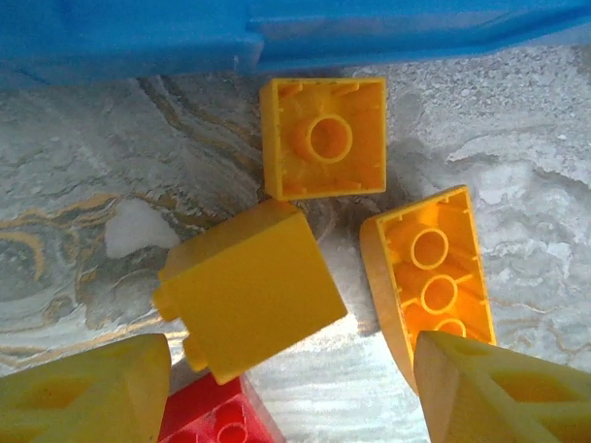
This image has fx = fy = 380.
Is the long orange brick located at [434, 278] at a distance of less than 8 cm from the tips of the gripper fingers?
yes
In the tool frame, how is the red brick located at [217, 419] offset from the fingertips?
2.1 cm to the left; 3.3 cm down; 0.6 cm forward
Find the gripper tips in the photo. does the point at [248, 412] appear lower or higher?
lower
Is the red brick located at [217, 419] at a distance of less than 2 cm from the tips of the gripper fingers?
no
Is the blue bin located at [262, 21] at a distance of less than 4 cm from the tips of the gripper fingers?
no
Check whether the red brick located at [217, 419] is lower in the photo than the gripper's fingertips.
yes
